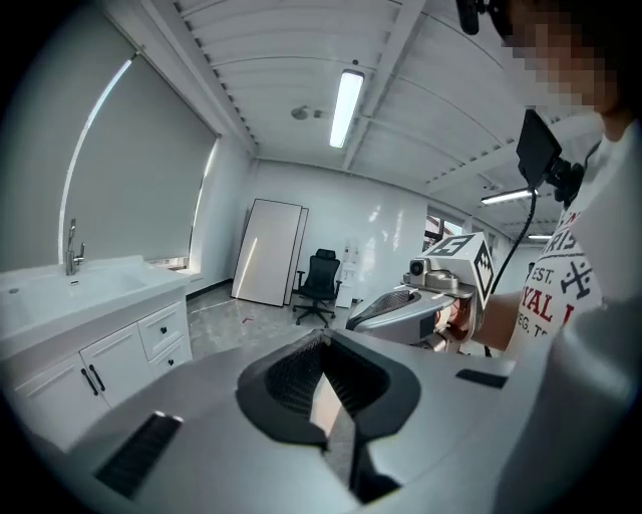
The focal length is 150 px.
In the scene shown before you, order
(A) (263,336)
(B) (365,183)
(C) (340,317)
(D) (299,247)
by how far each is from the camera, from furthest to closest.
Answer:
(B) (365,183) > (D) (299,247) > (C) (340,317) > (A) (263,336)

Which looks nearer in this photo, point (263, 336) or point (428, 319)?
point (428, 319)

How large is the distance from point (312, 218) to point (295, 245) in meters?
0.72

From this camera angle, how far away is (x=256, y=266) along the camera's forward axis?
97.69 inches

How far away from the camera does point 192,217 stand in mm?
1877

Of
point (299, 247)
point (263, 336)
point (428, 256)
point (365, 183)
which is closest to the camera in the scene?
point (428, 256)

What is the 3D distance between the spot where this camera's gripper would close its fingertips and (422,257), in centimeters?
14.0

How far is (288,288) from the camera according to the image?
255.2 centimetres

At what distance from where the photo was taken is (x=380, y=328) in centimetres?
11.5

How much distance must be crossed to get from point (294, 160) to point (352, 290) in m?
2.99

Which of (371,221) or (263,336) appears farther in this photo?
(371,221)

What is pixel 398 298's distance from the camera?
16.0cm

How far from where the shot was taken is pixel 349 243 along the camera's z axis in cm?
307.1

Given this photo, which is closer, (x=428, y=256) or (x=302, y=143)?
(x=428, y=256)

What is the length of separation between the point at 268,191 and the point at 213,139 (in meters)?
1.47

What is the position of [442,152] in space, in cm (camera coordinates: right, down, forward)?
(201.2, -172.3, 180.9)

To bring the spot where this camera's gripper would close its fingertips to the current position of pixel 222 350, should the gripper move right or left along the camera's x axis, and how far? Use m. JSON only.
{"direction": "left", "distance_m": 0.948}

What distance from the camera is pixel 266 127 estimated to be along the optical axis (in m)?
2.12

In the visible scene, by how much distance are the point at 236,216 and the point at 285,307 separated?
2.11 metres

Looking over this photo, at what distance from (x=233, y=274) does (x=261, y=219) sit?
141.8 centimetres

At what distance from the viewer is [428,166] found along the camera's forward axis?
7.587 ft

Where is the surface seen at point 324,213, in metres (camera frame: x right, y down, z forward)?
(0.060, -0.875, 3.042)

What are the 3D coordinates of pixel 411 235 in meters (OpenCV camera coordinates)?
(2.108, -0.477, 3.217)

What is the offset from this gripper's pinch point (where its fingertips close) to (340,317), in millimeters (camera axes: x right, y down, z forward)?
(310, 989, 2311)

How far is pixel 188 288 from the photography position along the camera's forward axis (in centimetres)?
178.9

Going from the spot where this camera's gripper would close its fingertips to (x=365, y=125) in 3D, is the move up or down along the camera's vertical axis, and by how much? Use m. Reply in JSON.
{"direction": "up", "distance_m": 1.786}

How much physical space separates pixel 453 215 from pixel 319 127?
13.651 ft
